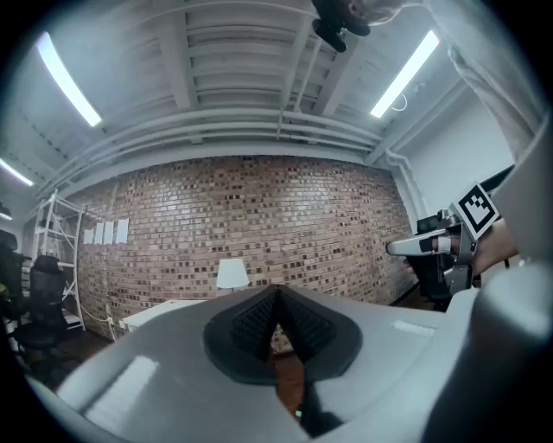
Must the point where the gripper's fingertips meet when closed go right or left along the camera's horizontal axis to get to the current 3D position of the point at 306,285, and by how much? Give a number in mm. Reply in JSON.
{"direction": "right", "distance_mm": 302}

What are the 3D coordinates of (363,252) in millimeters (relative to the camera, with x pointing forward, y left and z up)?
(1466, -1119, -400)

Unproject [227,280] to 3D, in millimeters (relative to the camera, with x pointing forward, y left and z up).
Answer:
(709, 286, -355)

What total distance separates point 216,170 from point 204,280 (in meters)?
1.214

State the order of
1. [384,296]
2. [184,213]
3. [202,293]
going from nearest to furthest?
[202,293], [184,213], [384,296]

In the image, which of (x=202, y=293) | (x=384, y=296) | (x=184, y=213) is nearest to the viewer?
(x=202, y=293)

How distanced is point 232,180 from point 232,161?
291 mm

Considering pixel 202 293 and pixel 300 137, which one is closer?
pixel 202 293

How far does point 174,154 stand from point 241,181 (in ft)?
3.553

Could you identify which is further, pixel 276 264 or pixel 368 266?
pixel 368 266

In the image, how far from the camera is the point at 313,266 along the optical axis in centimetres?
130.7

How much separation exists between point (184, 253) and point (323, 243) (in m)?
1.462

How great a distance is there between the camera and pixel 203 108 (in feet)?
4.128

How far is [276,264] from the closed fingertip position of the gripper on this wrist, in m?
1.198

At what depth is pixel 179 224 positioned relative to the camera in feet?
3.851

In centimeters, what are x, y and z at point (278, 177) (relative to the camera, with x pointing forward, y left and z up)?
(154.4, -3.3, 52.8)

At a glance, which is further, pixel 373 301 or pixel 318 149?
pixel 318 149

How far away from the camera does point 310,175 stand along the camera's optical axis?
5.407 ft

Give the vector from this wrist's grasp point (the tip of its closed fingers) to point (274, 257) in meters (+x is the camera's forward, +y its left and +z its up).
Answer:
(1.154, 0.024, -0.307)

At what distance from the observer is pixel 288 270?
1.250 metres

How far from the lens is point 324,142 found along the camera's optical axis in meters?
1.633

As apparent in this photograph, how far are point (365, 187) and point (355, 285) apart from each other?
1465 mm

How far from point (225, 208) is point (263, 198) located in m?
0.425

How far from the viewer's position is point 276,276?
1.213 metres

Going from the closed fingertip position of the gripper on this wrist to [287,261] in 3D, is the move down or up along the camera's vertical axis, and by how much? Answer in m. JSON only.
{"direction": "down", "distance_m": 0.356}

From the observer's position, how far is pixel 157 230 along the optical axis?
1.106 metres

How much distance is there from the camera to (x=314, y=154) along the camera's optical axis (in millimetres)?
1784
